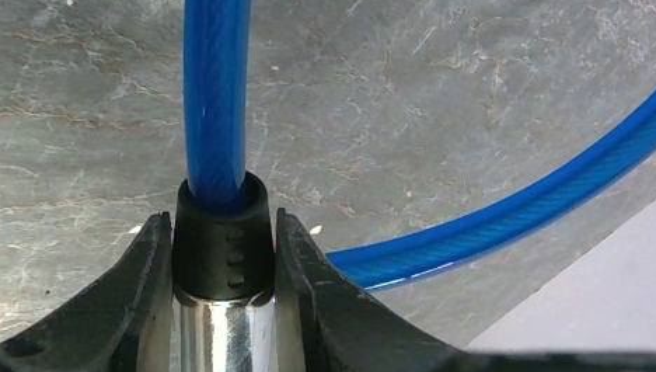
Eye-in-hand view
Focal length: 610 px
**Question:** camera distance: the point at 373,197 less than the point at 28,114? Reply YES or NO.
**Answer:** NO

**Question:** the depth at the point at 506,214, in centimeters?
**Answer:** 17.9 centimeters

**Question:** the camera and the point at 300,117 more than 10 centimeters apart? Reply YES or NO.
**Answer:** YES

